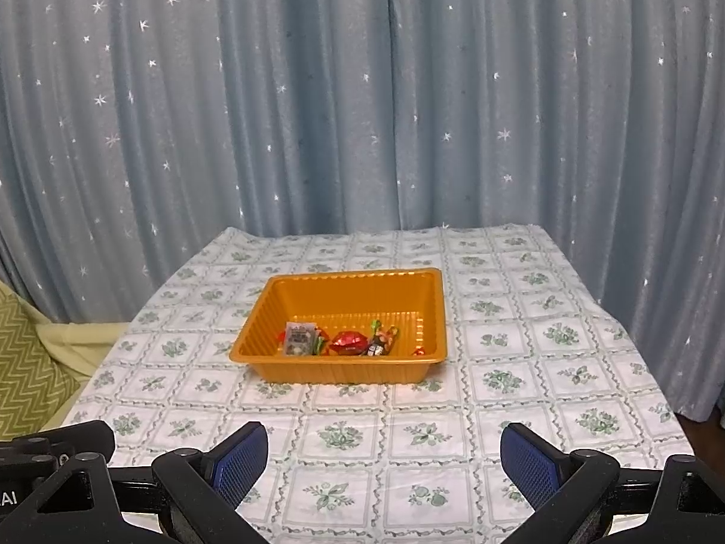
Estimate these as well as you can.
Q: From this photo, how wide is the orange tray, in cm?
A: Best guess: 27.6 cm.
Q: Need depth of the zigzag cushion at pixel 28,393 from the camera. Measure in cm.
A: Looks like 95.7 cm.
